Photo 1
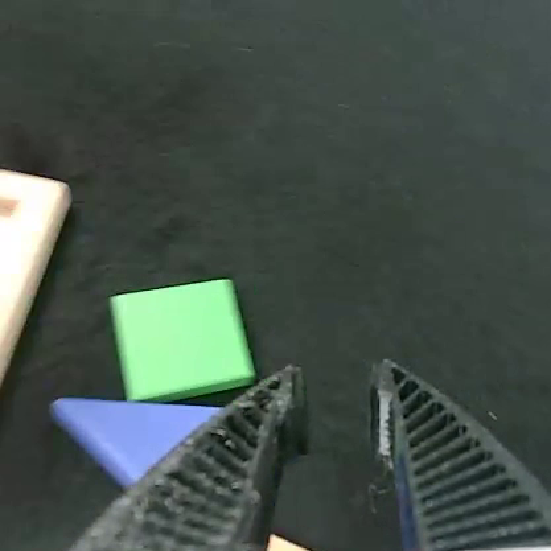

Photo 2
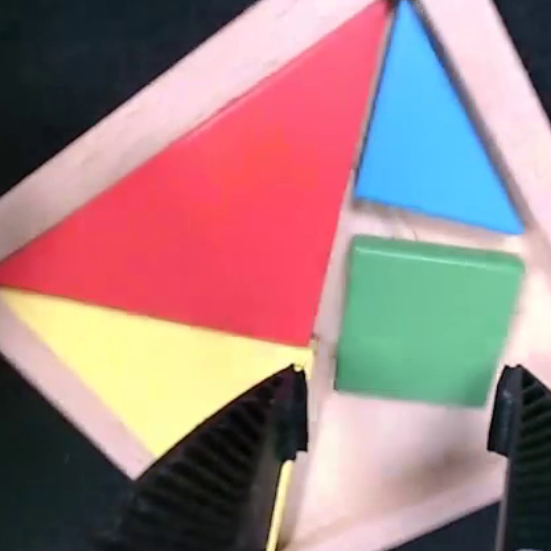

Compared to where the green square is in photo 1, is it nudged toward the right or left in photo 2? right
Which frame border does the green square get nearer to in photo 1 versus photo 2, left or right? left
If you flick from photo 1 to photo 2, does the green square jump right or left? right
